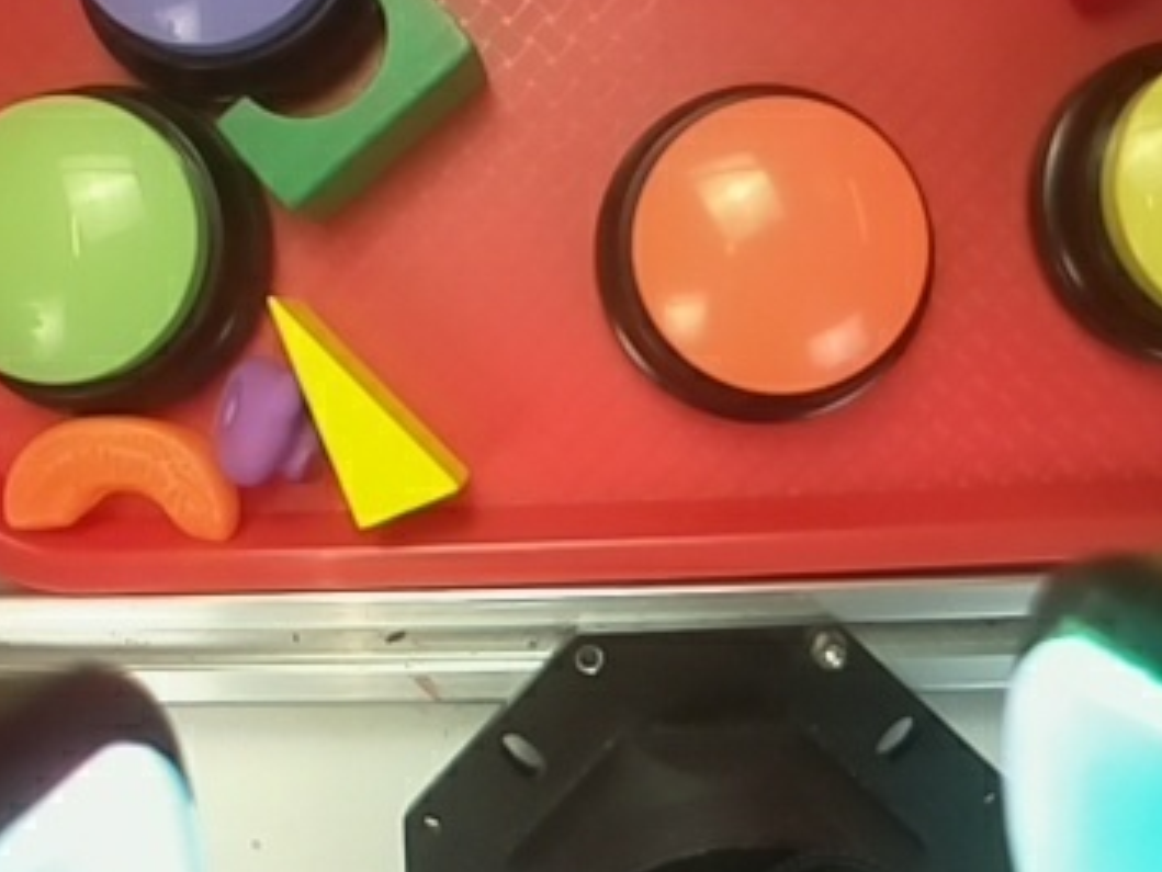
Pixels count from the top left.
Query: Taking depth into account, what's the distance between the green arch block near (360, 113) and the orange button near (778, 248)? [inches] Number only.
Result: 4.2
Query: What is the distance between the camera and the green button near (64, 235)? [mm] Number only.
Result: 248
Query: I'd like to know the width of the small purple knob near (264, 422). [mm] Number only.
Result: 23
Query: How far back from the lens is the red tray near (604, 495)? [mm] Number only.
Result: 283
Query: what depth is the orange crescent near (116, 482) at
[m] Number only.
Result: 0.267
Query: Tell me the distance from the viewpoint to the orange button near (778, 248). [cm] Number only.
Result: 25.6
